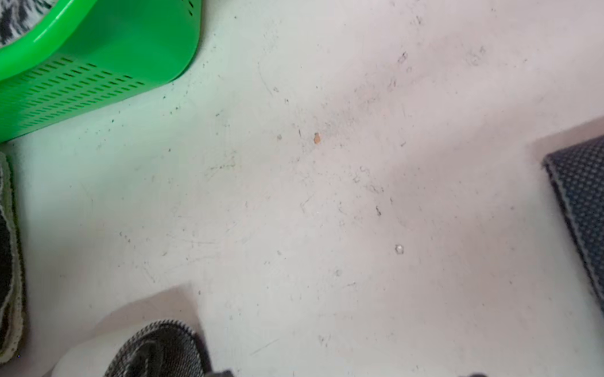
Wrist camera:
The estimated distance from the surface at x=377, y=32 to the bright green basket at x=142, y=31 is 0.14 m.
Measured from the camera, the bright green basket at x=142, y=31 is 0.25 m away.
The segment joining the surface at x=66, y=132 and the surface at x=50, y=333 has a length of 0.15 m.
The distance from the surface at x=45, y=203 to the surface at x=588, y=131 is 0.39 m.
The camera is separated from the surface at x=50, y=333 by 0.31 m.
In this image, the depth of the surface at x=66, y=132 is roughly 0.36 m.
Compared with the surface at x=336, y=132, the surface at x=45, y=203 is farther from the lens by 0.13 m.
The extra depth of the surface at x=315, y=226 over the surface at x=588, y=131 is 0.06 m.
